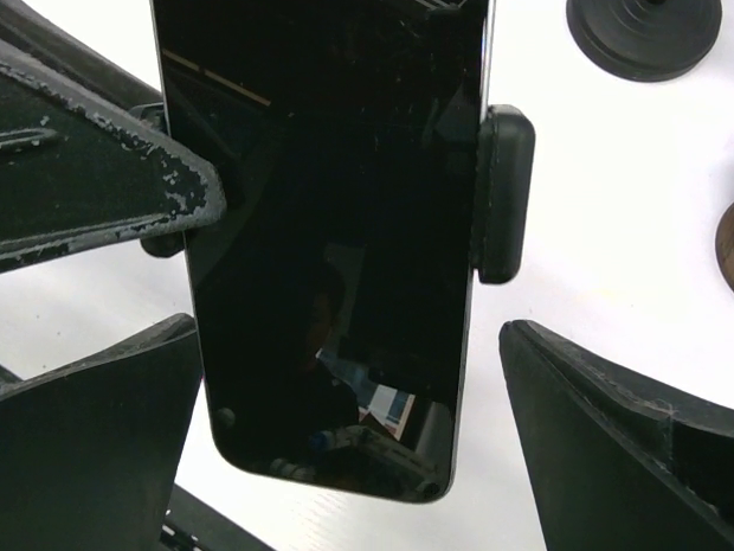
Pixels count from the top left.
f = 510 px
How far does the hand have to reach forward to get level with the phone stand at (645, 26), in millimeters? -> 288
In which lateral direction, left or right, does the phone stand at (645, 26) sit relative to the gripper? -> right
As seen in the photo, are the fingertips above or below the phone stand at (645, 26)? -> below
